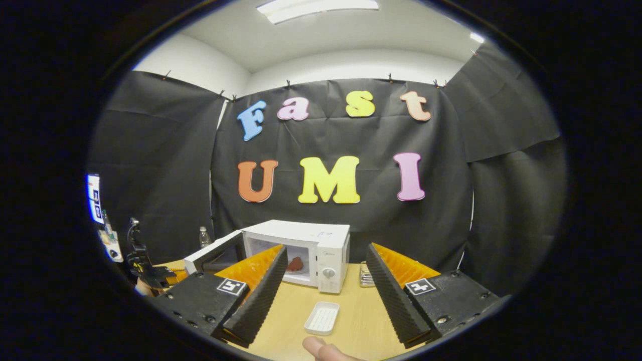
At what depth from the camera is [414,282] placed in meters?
0.07

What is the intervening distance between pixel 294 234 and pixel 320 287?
25.0 centimetres

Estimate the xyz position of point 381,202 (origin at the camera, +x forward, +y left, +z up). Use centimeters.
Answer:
(83.6, -32.8, -11.2)

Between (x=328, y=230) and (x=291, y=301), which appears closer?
(x=291, y=301)

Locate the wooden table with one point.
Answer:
[291,306]

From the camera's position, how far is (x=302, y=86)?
1.05 meters

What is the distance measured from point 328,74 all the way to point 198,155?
1393mm

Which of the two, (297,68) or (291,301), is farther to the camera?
(297,68)

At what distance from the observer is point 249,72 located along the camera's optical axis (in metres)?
1.59

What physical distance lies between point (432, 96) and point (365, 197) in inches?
39.54

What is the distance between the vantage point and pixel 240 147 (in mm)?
1014

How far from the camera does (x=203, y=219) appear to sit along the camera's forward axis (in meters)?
0.90

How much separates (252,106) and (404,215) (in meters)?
1.39

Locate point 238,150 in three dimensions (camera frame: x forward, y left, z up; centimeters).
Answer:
(101.1, 59.6, 27.2)

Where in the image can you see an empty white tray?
[321, 317]

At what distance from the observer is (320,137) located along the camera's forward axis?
38.03 inches

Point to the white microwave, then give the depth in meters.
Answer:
(321, 245), 0.471 meters

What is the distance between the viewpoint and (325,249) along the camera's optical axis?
465 mm

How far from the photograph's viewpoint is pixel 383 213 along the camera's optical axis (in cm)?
82.8

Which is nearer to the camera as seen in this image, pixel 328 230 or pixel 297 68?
pixel 328 230
